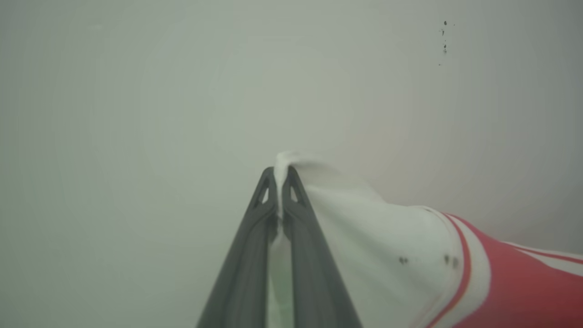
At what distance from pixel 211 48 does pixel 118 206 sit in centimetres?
21.5

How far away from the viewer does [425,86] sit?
0.255 meters

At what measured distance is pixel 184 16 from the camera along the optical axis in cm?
24.0

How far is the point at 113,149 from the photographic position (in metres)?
0.251

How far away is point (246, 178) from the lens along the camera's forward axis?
0.854ft

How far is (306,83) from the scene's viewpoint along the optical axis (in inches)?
9.87

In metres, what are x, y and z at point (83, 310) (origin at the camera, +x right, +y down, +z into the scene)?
(-0.275, 0.204, 0.278)

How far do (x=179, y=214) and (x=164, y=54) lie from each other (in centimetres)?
18.2

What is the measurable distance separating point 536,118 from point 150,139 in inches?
18.94

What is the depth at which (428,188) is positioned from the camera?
0.268 m

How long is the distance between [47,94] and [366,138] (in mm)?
370

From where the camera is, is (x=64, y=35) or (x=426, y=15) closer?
(x=64, y=35)

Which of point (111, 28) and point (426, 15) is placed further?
point (426, 15)

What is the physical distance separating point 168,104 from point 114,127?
69 millimetres

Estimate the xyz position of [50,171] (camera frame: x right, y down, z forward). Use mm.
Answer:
(-285, 17, 252)

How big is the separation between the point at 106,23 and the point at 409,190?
15.56 inches

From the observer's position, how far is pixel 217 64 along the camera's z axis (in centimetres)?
24.4

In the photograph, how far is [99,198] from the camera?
0.257 meters

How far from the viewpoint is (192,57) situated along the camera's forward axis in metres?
0.243

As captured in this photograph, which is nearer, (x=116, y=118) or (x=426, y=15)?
(x=116, y=118)

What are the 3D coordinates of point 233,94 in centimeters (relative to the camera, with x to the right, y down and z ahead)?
(-6.3, -7.1, 24.9)
